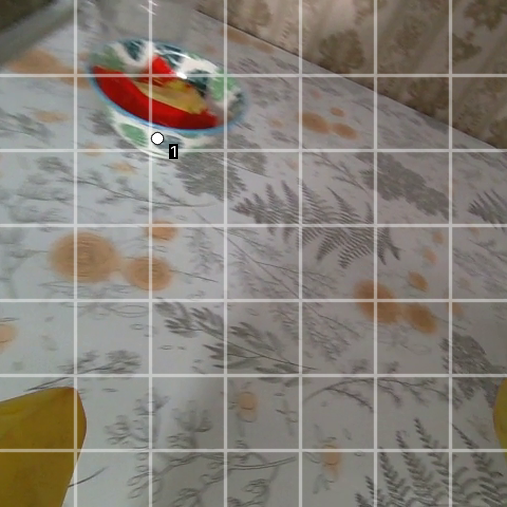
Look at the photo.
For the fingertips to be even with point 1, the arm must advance 24 cm.
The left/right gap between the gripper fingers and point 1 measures 9 cm to the left.
